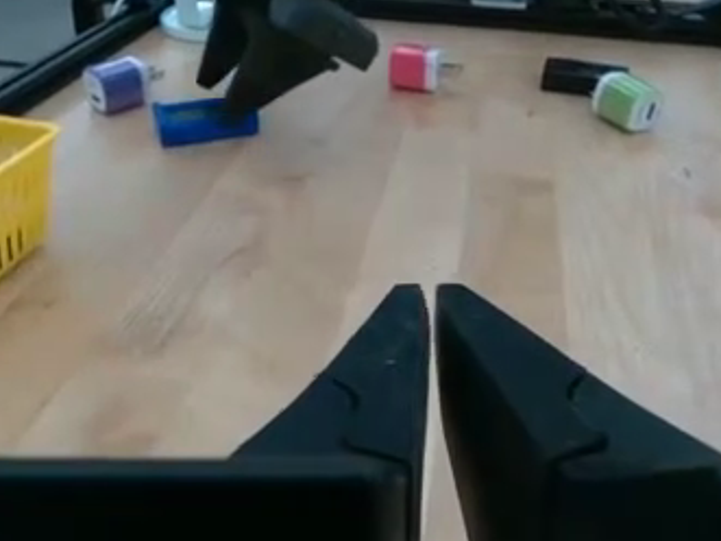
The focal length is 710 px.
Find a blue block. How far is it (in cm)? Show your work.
Pixel: (190, 123)
Endpoints: (156, 126), (256, 117)
Size in pixels = √((256 − 156)² + (126 − 117)²) = 100 px
True size ≈ 6.1 cm
Distance from the camera = focal length × true size / size in pixels = 710 × 6.1 / 100 = 43.3 cm
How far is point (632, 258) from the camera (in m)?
0.344
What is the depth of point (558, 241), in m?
0.356
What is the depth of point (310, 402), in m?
0.068
